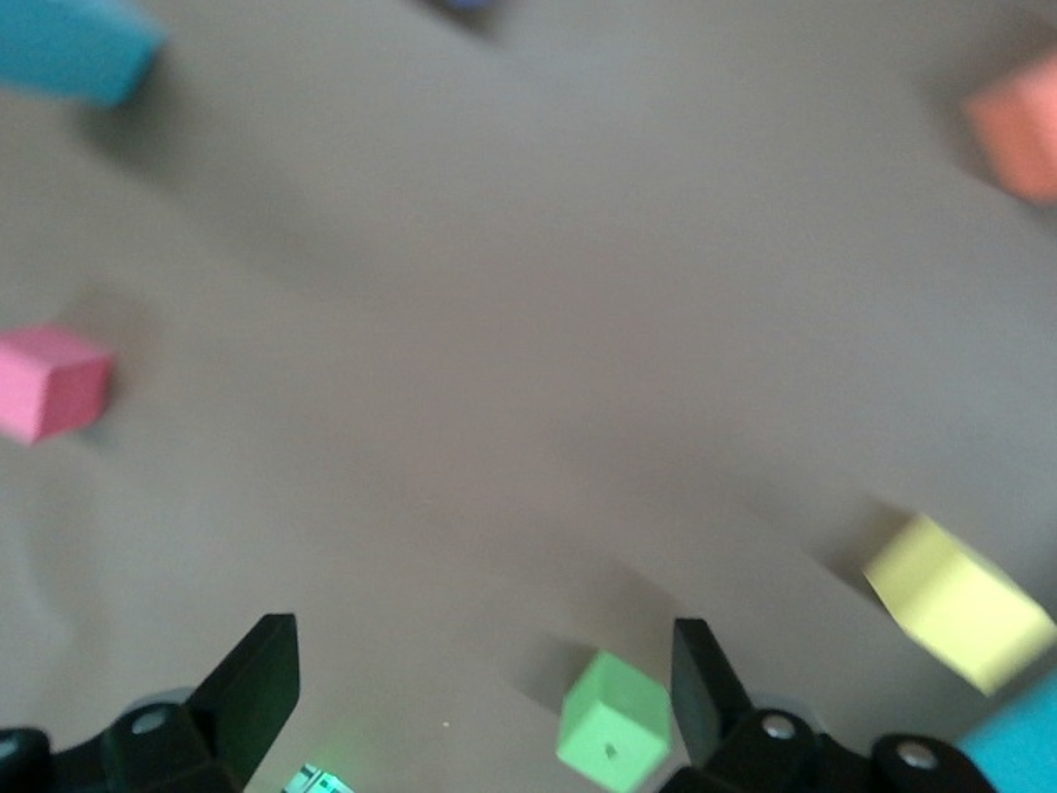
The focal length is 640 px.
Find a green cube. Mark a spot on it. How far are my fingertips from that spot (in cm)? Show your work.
Where the fingertips would meet: at (490, 631), depth ≈ 16.4 cm
Green cube: at (613, 714), depth ≈ 44.5 cm
Forward = object depth - fingertip depth = 44.5 - 16.4 = 28.1 cm
Right of the fingertips ≈ 6.7 cm
Down from the fingertips ≈ 16.1 cm
Total distance = √(forward² + right² + down²) = √(28.1² + 6.7² + 16.1²) = 33.1 cm
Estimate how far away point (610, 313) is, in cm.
43.4
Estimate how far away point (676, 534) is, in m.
0.468
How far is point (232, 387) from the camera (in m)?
0.493
